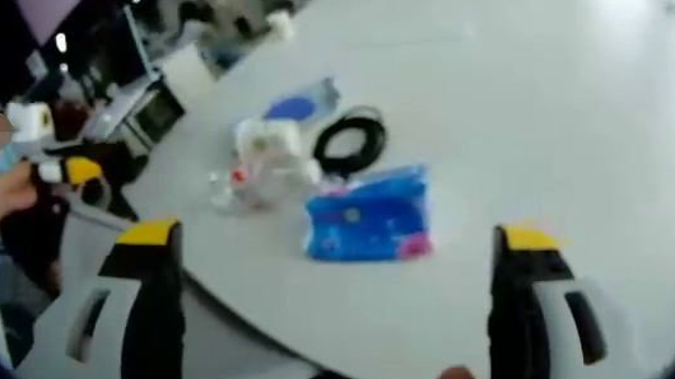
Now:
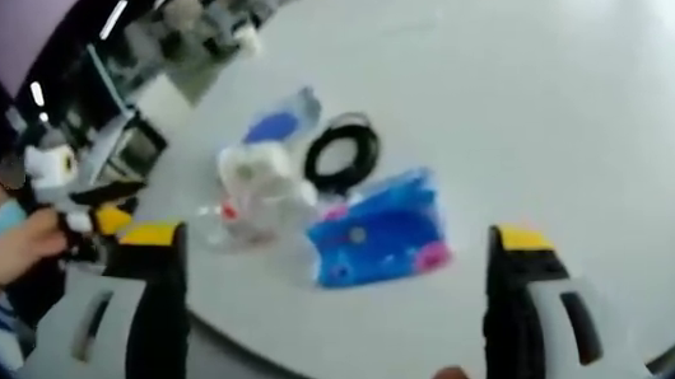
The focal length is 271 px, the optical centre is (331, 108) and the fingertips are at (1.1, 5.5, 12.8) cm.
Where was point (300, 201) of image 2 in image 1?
[305, 178]
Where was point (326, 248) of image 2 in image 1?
[320, 223]
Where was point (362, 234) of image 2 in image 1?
[356, 215]
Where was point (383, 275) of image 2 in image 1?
[370, 255]
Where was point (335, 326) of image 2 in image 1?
[316, 296]
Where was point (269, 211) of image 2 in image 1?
[275, 182]
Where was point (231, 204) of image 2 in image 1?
[241, 170]
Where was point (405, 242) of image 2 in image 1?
[394, 228]
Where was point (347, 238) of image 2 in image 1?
[341, 217]
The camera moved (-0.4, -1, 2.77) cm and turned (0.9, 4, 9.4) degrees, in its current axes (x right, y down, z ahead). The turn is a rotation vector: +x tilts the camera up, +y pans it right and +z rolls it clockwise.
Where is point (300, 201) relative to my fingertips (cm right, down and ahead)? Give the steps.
Match in image 1: (305, 178)
Lens distortion: too large to triangulate
Estimated depth ≈ 31.1 cm
Right of the camera ≈ -3.7 cm
Down from the camera ≈ 11.2 cm
From the fingertips = (right, down, depth) - fingertips = (-3.7, 11.2, 31.1) - (1.1, 5.5, 12.8) = (-4.8, 5.7, 18.3) cm
Would the fingertips close on that exact spot? no
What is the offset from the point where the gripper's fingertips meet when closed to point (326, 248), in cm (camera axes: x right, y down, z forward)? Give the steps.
Match in image 1: (320, 223)
Lens distortion: too large to triangulate
Estimated depth ≈ 24.3 cm
Right of the camera ≈ -0.5 cm
Down from the camera ≈ 13.9 cm
From the fingertips = (right, down, depth) - fingertips = (-0.5, 13.9, 24.3) - (1.1, 5.5, 12.8) = (-1.6, 8.4, 11.5) cm
Would the fingertips close on that exact spot? no
